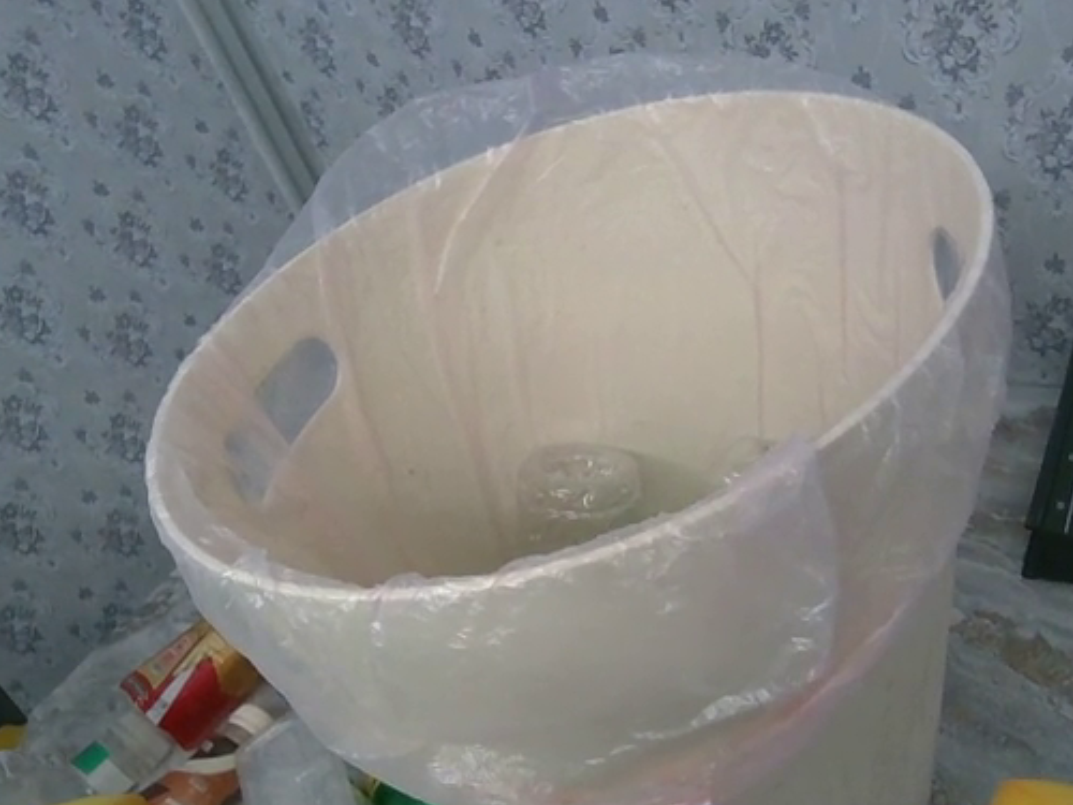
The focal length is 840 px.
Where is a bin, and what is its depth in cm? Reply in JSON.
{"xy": [672, 262], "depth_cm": 38.0}
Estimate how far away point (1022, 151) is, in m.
0.502
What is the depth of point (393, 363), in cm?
38.0
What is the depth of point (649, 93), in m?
0.340
